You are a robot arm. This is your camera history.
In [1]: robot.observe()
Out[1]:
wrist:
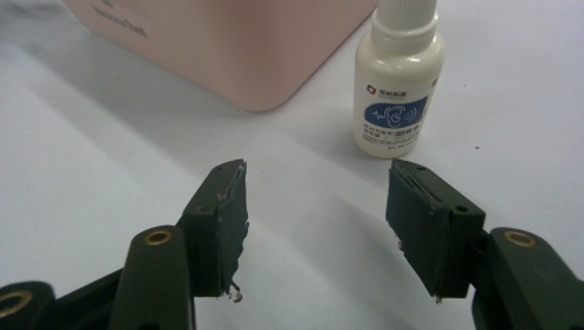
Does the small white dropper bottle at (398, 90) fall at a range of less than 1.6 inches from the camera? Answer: No.
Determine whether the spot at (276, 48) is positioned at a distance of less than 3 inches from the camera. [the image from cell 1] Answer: No.
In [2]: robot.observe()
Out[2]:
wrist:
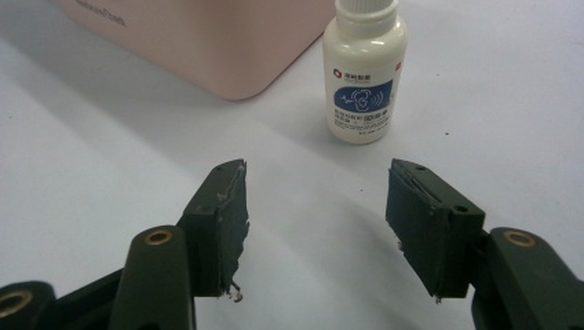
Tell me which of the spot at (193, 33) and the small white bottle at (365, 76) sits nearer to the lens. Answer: The nearer one is the small white bottle at (365, 76).
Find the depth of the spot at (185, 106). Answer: About 6.9 inches.
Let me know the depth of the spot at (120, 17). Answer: It's 6.5 inches away.
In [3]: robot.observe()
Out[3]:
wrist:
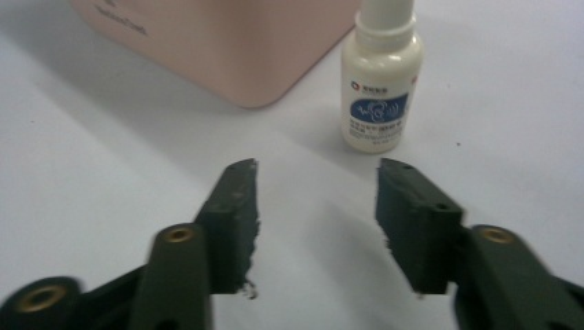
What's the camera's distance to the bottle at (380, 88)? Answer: Maybe 4.4 inches.
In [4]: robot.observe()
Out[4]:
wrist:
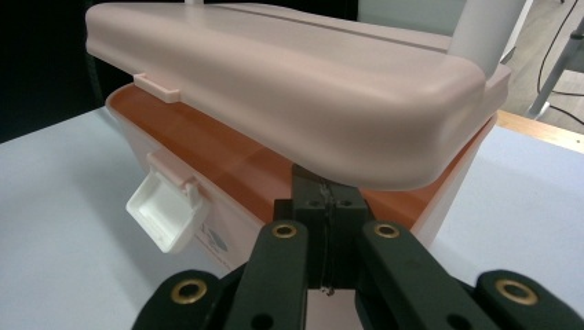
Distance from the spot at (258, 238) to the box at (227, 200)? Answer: It comes to 1.9 inches.
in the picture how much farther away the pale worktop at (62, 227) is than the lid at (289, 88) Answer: My estimate is 8.1 inches.
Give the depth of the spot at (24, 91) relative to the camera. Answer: Around 17.2 inches.
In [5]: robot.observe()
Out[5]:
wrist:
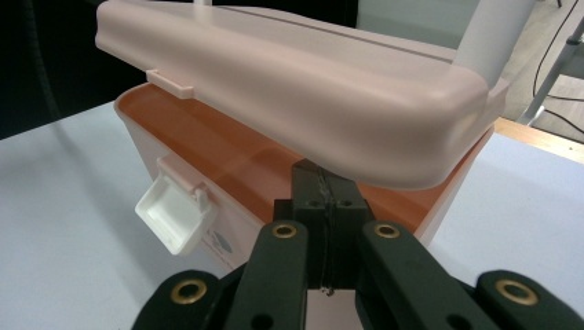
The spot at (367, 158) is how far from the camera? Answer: 2.9 inches, roughly.
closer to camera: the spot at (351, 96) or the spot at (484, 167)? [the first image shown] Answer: Should be the spot at (484, 167).
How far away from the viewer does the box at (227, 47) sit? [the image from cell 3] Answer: The camera is 5.4 inches from the box at (227, 47).
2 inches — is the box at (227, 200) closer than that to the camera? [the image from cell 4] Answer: No.
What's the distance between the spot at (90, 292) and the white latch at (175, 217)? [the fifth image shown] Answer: It comes to 5.8 inches.
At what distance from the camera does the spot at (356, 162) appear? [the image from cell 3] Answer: Around 5.8 inches.
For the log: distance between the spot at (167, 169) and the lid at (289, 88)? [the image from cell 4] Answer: 3.7 inches
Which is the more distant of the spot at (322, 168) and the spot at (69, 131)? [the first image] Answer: The spot at (69, 131).
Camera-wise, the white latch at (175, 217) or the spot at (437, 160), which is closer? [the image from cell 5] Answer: That's the spot at (437, 160).
